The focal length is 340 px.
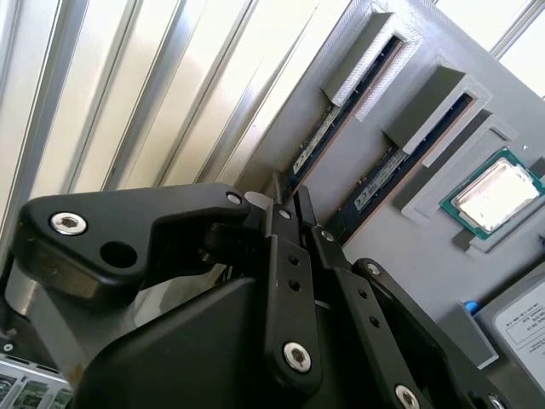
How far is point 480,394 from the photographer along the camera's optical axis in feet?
0.26

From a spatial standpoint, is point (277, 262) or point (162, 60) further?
point (162, 60)

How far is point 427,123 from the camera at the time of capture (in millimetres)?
131

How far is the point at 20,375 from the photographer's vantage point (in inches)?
8.88

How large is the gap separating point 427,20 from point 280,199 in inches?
3.68

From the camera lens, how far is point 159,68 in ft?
0.48

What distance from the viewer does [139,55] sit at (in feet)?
0.47

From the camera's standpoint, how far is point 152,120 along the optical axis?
157mm

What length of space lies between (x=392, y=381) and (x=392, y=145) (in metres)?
0.12

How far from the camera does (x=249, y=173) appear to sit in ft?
0.55

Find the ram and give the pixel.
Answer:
(336, 131)

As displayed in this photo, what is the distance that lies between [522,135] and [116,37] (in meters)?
0.19

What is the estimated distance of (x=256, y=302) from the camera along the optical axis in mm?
80

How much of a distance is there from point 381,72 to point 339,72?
0.80 inches

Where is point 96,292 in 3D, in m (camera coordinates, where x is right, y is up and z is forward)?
(-0.031, -0.016, 0.060)

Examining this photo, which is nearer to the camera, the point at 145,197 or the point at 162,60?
the point at 145,197

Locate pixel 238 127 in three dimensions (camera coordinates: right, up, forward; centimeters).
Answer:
(-1.6, 3.6, 15.8)

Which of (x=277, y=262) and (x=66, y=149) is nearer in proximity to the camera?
(x=277, y=262)
